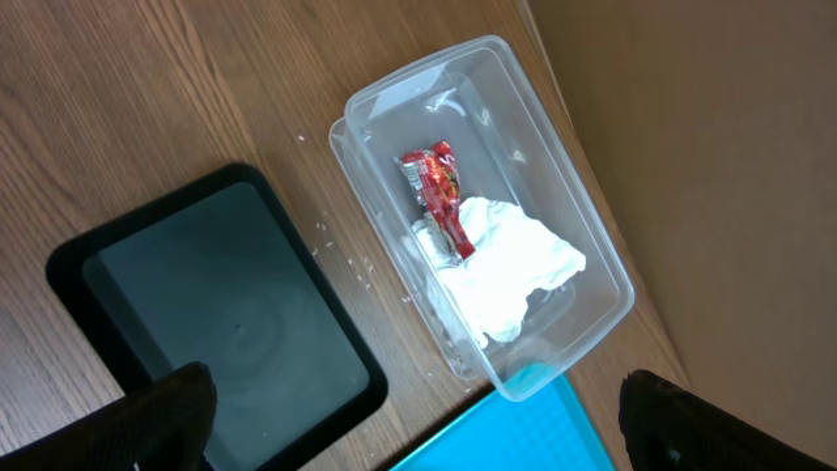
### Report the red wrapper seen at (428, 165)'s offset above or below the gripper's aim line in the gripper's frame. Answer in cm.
Down by 6.2 cm.

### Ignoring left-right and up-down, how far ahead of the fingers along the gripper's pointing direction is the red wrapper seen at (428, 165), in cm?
38.1 cm.

